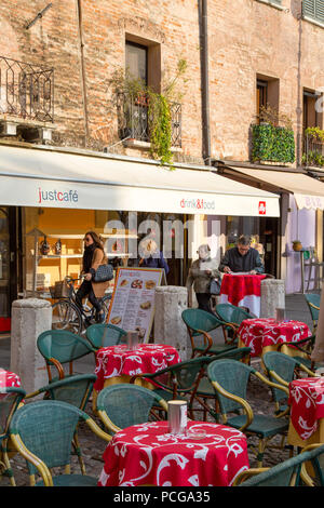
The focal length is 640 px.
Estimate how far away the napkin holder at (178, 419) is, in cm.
343.8
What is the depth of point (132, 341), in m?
6.152
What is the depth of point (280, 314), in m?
7.621
